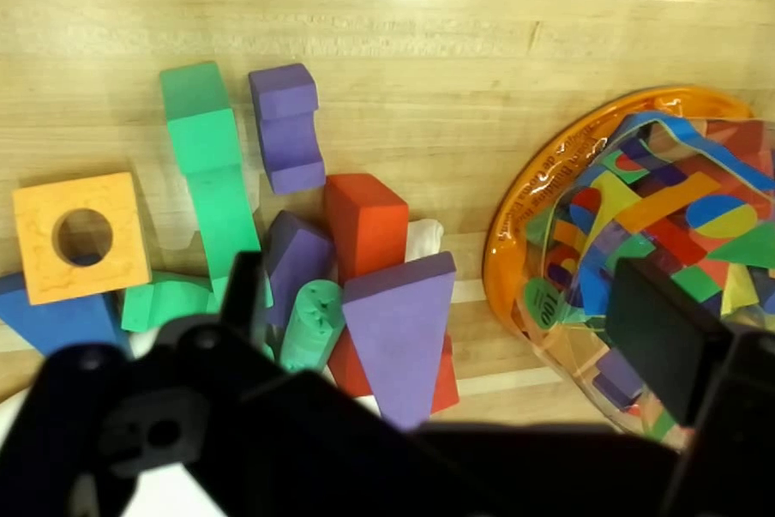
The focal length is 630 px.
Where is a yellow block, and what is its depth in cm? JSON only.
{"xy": [59, 279], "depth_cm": 40.1}
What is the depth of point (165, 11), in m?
0.38
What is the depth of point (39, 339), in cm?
43.0
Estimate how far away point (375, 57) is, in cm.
43.6
